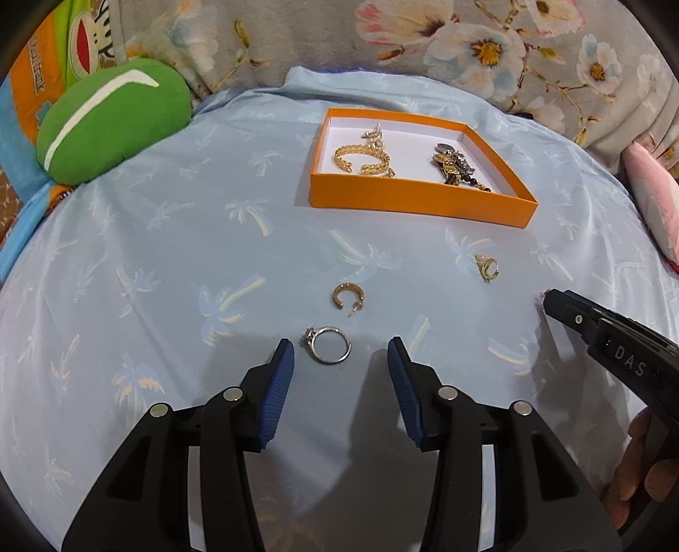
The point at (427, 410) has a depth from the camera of 7.0 centimeters.
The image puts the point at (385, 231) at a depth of 18.9 centimeters.
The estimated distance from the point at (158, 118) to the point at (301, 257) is 44.0 centimeters.
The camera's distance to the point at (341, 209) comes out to 20.4 centimeters.
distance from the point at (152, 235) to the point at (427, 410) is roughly 23.1 centimeters
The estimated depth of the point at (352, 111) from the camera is 31.1 centimeters.
